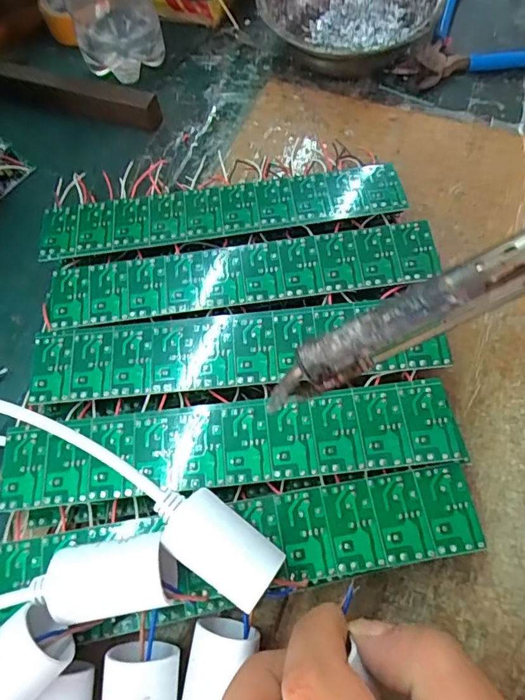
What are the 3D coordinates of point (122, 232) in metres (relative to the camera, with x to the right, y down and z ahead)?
(-0.078, -0.065, 0.270)

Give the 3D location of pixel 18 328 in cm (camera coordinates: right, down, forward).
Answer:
(-14.7, -1.3, 29.2)

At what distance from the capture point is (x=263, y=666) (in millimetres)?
171

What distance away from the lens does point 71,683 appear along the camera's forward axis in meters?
0.189

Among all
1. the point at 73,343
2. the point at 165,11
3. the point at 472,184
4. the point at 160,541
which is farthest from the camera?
the point at 165,11

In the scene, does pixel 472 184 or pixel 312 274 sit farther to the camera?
pixel 472 184

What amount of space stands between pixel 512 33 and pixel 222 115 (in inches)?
9.08

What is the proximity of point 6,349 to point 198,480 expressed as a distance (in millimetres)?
155

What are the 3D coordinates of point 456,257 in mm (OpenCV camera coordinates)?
(117, -55, 292)

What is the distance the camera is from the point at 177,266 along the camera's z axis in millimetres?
260

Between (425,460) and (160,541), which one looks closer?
(160,541)

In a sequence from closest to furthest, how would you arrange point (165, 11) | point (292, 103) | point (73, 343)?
1. point (73, 343)
2. point (292, 103)
3. point (165, 11)

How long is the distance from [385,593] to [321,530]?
4.7 centimetres

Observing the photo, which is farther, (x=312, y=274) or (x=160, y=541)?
(x=312, y=274)

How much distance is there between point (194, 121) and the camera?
1.156ft

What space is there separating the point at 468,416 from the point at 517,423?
0.078ft

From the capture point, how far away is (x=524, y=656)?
8.08 inches

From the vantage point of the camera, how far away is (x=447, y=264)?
0.957 ft

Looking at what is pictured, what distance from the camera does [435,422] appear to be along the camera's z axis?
216 millimetres

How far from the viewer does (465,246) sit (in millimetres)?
293

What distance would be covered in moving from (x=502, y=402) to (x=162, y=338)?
178mm

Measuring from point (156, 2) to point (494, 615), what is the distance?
1.546 feet

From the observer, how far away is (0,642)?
0.173 m
